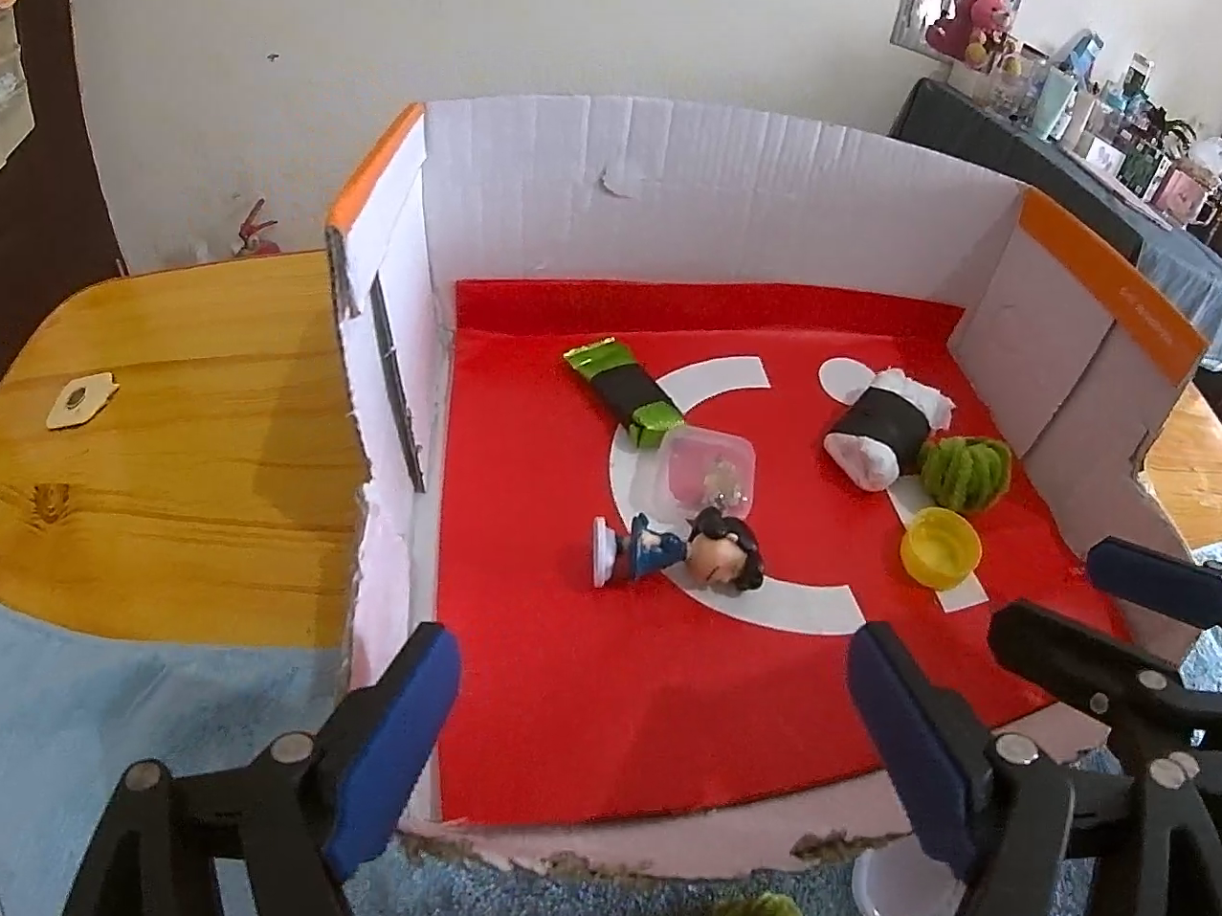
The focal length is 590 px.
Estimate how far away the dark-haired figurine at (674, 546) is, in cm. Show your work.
Physical size: about 5.0 cm
Opposite edges: (592, 544), (759, 550)
Size in pixels = sqrt((759 - 592)^2 + (550 - 544)^2) = 167 px
Depth = focal length * physical size / size in pixels = 590 * 5.0 / 167 = 17.7 cm
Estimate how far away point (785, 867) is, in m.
0.098
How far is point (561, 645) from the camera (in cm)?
16.5
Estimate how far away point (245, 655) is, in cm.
14.5
